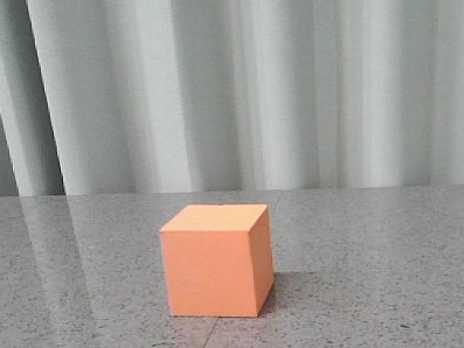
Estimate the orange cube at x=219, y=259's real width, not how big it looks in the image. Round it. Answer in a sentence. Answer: The physical width of the orange cube at x=219, y=259 comes out to 8 centimetres.
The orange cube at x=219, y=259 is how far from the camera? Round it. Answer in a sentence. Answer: Measured from the camera, the orange cube at x=219, y=259 is 38 centimetres away.
